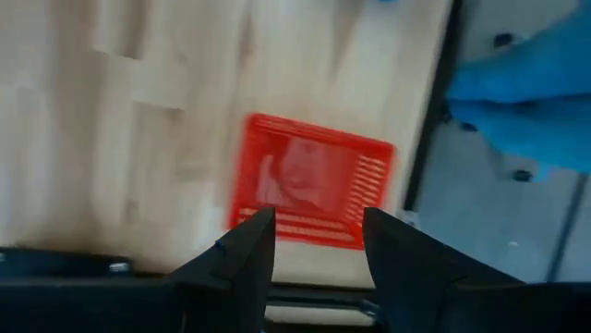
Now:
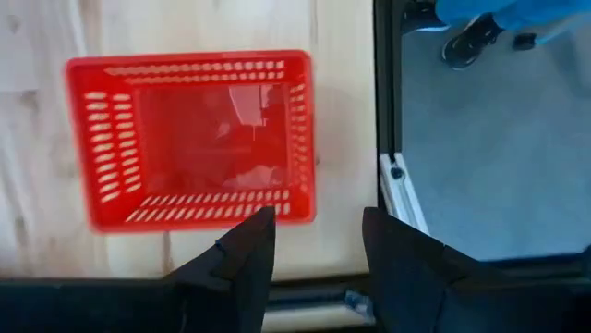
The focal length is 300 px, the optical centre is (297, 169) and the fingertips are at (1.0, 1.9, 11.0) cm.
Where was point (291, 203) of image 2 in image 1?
[347, 232]
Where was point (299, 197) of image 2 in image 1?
[355, 230]
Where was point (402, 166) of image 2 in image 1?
[415, 221]
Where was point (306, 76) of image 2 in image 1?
[389, 160]
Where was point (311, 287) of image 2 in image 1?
[340, 293]
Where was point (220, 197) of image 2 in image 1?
[296, 218]
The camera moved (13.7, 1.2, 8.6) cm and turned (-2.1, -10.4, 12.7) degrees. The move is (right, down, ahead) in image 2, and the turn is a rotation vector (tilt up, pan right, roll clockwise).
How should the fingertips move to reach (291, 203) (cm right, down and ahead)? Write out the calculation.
Same point in image 1: (347, 232)
Lens distortion: small
Corrected for the turn = (347, 232) rotated by (2.1, 10.4, -12.7) degrees = (417, 204)
Shift in x = 417 - 291 = 126 px
Pixels from centre = 417 - 297 = 120 px
Depth = (focal length * move right - pixels from centre * move ahead) / shift = (300 * 13.7 - 120 * 8.6) / 126 = (4110 - 1032) / 126 = 3078 / 126 = 24.4 cm
Right of the camera = (x - centre x) * depth / focal length = (291 - 297) * 24.4 / 300 = -0.5 cm
Down from the camera = (y - centre y) * depth / focal length = (203 - 169) * 24.4 / 300 = 2.8 cm
From the fingertips = (right, down, depth) - fingertips = (-0.5, 2.8, 24.4) - (1.0, 1.9, 11.0) = (-1.5, 0.9, 13.4) cm
Between the fingers? no
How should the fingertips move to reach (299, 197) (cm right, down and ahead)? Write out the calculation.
Same point in image 1: (355, 230)
Lens distortion: small
Corrected for the turn = (355, 230) rotated by (2.1, 10.4, -12.7) degrees = (425, 201)
Shift in x = 425 - 299 = 126 px
Pixels from centre = 425 - 297 = 128 px
Depth = (focal length * move right - pixels from centre * move ahead) / shift = (300 * 13.7 - 128 * 8.6) / 126 = (4110 - 1100.8) / 126 = 3009.2 / 126 = 23.9 cm
Right of the camera = (x - centre x) * depth / focal length = (299 - 297) * 23.9 / 300 = 0.2 cm
Down from the camera = (y - centre y) * depth / focal length = (197 - 169) * 23.9 / 300 = 2.2 cm
From the fingertips = (right, down, depth) - fingertips = (0.2, 2.2, 23.9) - (1.0, 1.9, 11.0) = (-0.8, 0.3, 12.9) cm
Between the fingers? no
